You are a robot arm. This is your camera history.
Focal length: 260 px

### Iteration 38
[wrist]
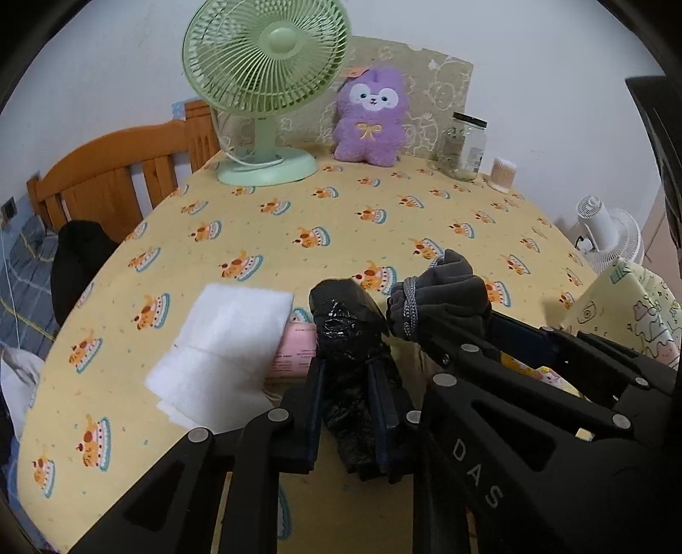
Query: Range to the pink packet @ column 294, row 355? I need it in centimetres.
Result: approximately 15.0 centimetres

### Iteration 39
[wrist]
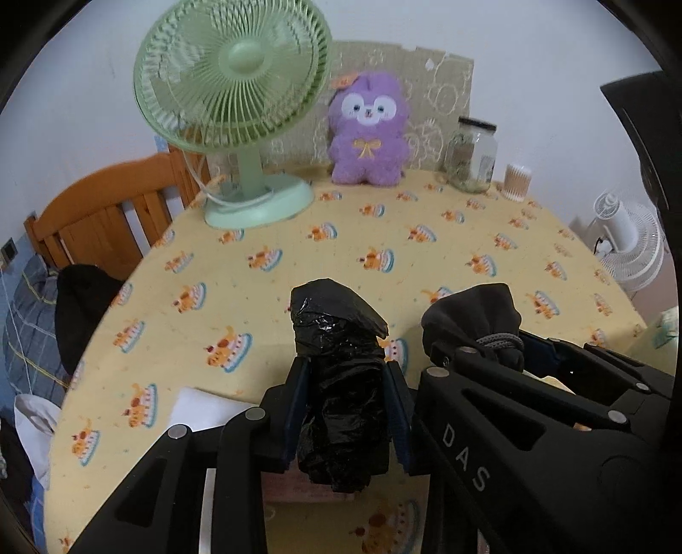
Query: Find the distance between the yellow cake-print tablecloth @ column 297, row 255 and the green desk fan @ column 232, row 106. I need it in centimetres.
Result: approximately 17.2 centimetres
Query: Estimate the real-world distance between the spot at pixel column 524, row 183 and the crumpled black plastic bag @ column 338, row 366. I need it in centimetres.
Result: approximately 50.7 centimetres
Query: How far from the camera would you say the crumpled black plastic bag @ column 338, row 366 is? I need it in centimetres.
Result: approximately 11.4 centimetres
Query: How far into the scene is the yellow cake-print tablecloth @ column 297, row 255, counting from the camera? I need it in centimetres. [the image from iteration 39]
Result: approximately 26.8 centimetres
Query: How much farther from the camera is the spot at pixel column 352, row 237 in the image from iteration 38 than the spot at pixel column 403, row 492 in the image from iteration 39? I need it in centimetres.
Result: 14.6 centimetres

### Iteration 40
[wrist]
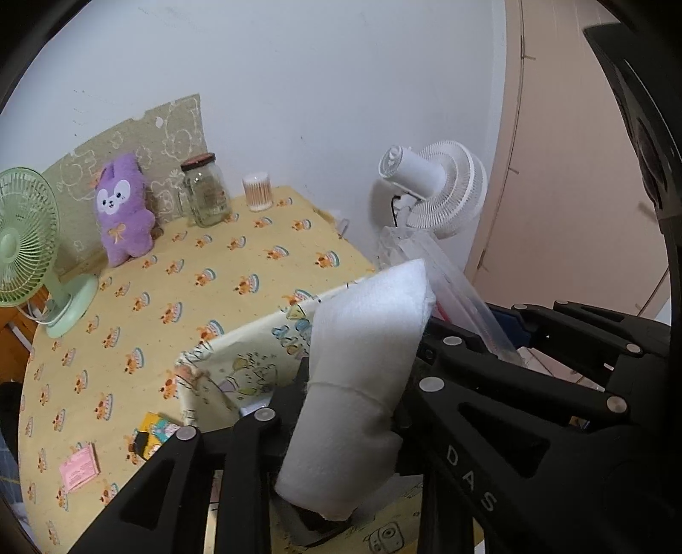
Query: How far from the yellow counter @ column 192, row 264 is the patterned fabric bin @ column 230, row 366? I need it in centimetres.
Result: approximately 28.9 centimetres
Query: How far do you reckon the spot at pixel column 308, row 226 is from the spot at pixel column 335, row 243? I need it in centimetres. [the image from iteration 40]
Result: approximately 7.4 centimetres
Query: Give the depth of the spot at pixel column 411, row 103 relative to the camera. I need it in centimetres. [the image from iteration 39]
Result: approximately 39.5 centimetres
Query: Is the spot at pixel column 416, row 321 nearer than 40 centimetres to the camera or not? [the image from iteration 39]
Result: yes
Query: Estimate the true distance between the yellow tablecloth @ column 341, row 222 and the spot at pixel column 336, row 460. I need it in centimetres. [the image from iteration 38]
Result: approximately 23.2 centimetres
